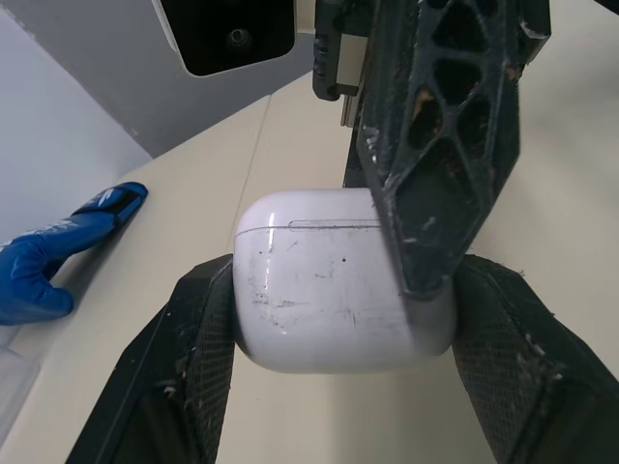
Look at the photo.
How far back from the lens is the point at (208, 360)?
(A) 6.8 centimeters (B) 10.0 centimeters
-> A
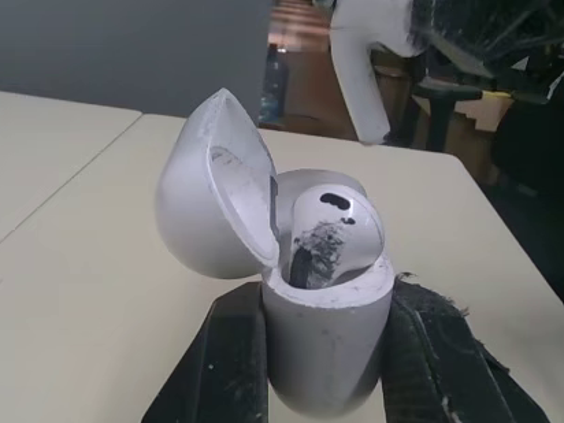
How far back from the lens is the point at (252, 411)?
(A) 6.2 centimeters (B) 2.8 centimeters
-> A
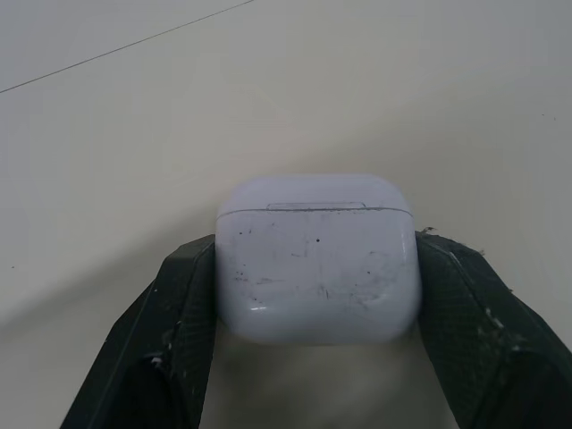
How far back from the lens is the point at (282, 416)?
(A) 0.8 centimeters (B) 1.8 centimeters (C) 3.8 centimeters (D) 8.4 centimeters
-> D
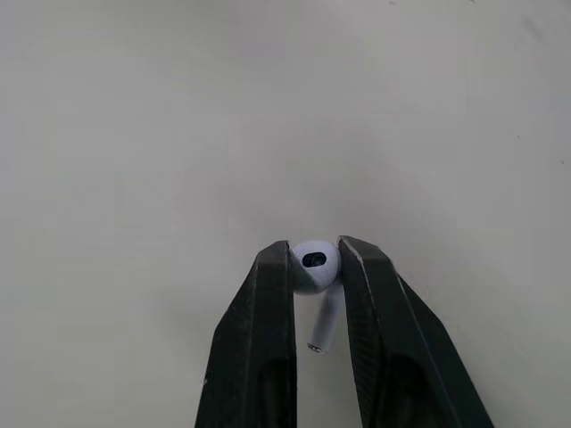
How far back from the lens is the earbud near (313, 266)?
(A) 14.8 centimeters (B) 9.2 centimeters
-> B
